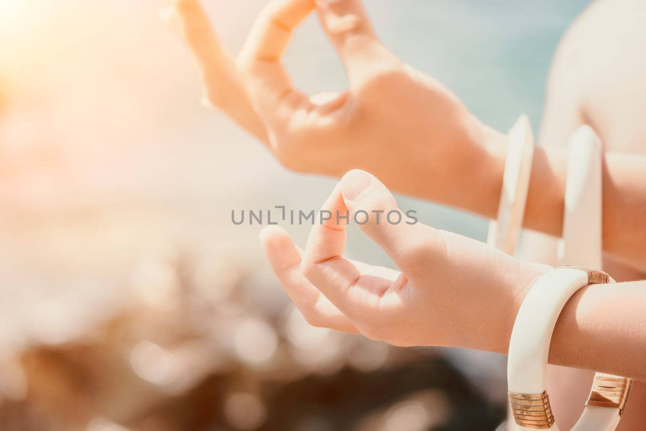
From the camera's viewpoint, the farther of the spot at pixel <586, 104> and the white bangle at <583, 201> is the spot at pixel <586, 104>.
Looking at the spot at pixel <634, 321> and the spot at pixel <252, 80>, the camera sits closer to the spot at pixel <634, 321>.
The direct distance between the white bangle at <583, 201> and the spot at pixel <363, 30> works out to 0.160 m.
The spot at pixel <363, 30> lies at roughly 0.431 m from the camera.
